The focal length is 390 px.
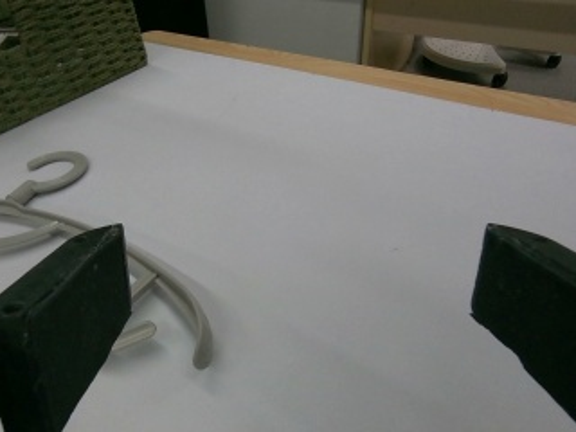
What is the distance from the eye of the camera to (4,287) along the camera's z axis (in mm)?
249

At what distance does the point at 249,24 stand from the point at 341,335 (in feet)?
5.38

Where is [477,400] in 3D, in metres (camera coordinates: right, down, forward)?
(0.089, 0.087, 0.189)

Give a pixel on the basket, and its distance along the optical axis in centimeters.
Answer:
[0, 81], 38.7 centimeters

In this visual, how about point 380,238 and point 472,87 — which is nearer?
point 380,238

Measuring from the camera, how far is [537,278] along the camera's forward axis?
80mm

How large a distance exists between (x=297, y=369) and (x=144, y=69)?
1.526 feet

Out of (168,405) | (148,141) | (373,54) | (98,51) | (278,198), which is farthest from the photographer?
(373,54)

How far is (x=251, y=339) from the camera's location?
8.55 inches

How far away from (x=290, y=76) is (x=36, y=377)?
45.8cm

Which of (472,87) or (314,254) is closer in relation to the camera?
(314,254)

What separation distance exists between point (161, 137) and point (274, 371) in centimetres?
26.7

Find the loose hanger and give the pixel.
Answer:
[20,216]

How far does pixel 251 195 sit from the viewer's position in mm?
310

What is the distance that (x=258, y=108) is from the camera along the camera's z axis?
415 mm

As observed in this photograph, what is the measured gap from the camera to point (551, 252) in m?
0.08

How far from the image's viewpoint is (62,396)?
0.215 feet

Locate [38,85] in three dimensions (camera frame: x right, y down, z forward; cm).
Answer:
(-27.9, -14.6, 41.8)

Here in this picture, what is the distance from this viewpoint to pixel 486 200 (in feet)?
0.96
